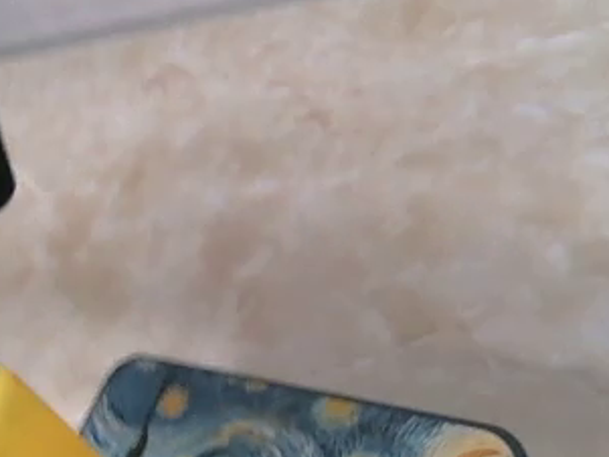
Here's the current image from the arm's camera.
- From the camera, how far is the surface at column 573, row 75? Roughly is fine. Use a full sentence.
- In this image, the depth of the surface at column 573, row 75 is roughly 0.42 meters.
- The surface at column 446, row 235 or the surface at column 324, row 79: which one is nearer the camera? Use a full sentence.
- Comparing how far the surface at column 446, row 235 and the surface at column 324, row 79 are from the camera, the nearer is the surface at column 446, row 235.
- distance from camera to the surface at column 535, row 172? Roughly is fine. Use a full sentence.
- The distance between the camera and the surface at column 535, row 172 comes out to 0.39 meters.
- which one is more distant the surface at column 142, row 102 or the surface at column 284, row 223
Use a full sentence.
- Of the surface at column 142, row 102 and the surface at column 284, row 223, the camera is farther from the surface at column 142, row 102.
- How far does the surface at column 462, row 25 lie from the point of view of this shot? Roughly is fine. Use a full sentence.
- As far as I can tell, the surface at column 462, row 25 is 0.48 meters from the camera.
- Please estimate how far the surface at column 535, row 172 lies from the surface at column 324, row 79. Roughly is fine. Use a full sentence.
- The distance separating the surface at column 535, row 172 and the surface at column 324, row 79 is roughly 0.16 meters.
